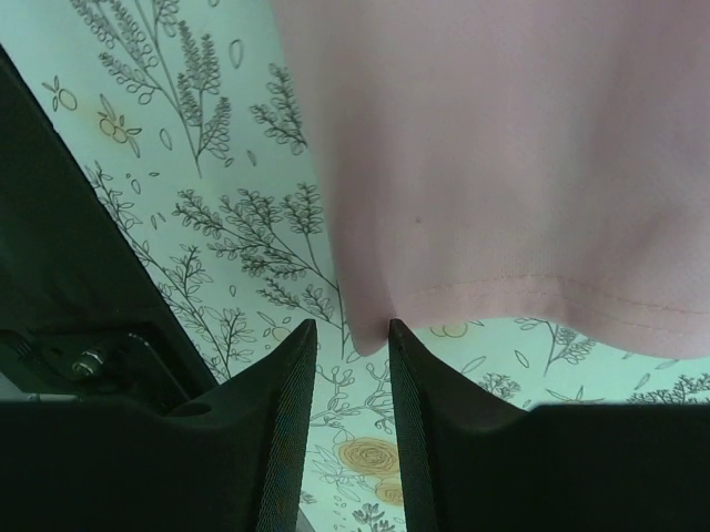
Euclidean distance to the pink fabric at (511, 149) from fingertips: 8 cm
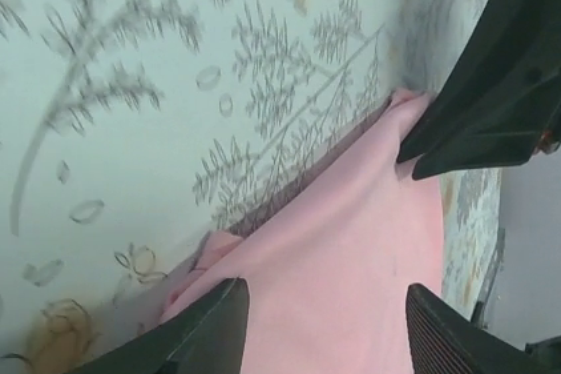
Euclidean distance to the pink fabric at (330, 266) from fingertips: 8 cm
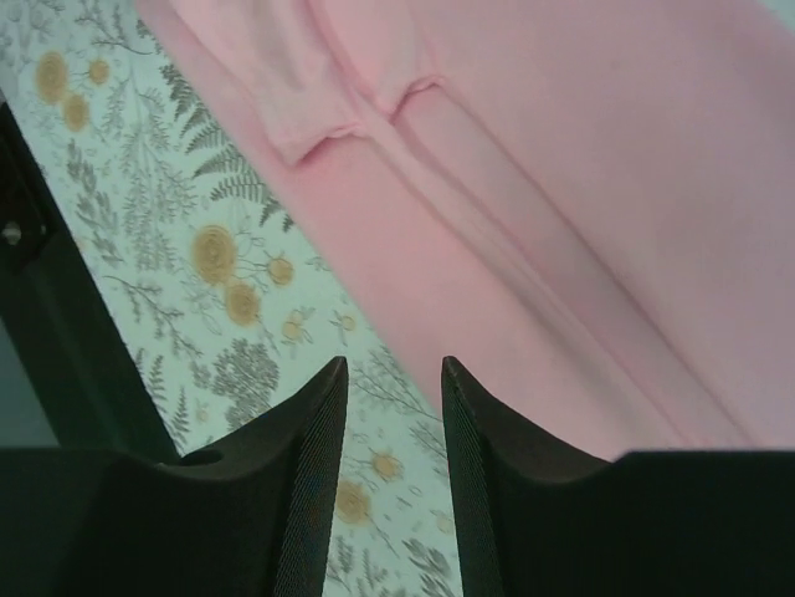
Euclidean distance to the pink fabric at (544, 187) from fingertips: 15 cm
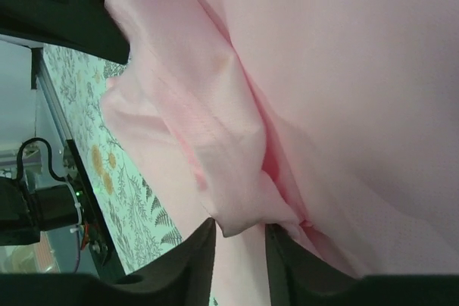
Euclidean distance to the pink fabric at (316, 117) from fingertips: 6 cm
